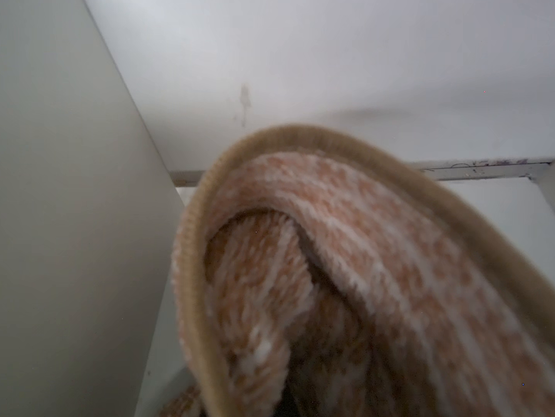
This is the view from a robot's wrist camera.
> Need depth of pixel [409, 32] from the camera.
7.5 centimetres
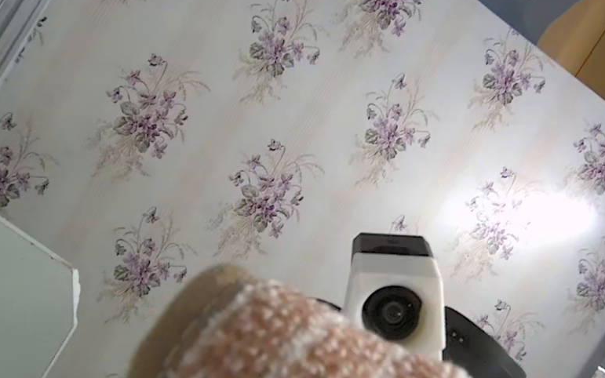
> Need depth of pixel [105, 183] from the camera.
83.3 centimetres
